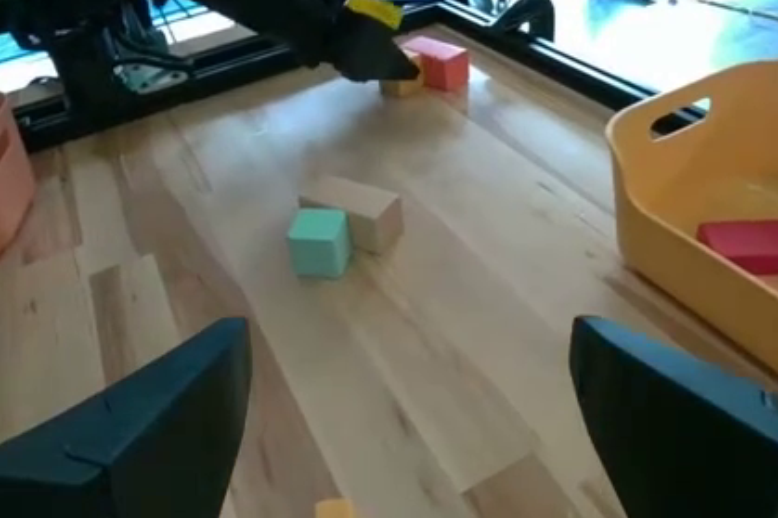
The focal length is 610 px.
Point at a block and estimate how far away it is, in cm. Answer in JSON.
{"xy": [771, 246], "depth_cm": 31.3}
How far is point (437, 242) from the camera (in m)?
0.380
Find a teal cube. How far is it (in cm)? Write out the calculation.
Location: (318, 236)
Edges: (320, 208), (320, 277)
Span in pixels = 277 - 208 = 69 px
True span: about 4.1 cm
Distance = focal length * true span / span in pixels = 610 * 4.1 / 69 = 36.2 cm
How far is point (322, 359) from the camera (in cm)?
31.8
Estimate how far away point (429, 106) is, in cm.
52.1
